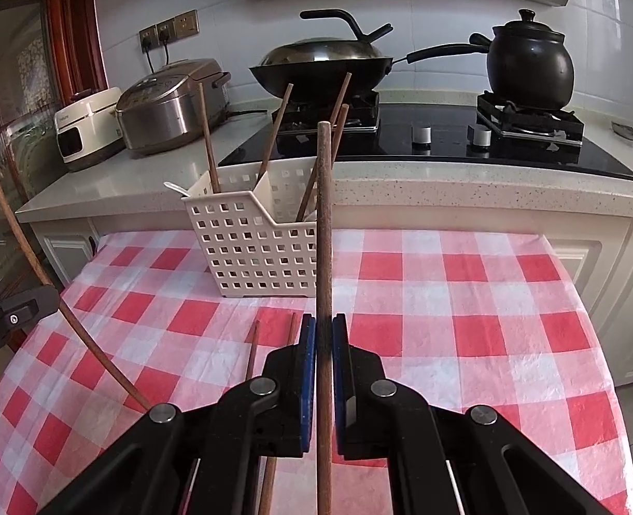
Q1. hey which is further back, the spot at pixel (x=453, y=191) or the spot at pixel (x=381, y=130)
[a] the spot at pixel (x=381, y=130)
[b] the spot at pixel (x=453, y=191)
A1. a

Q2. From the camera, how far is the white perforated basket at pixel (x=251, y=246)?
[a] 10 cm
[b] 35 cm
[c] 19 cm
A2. b

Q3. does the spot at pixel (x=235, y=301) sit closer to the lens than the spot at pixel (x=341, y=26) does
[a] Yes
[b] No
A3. a

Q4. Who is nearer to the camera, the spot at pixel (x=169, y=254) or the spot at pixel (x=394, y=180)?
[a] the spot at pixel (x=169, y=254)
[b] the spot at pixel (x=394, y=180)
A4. b

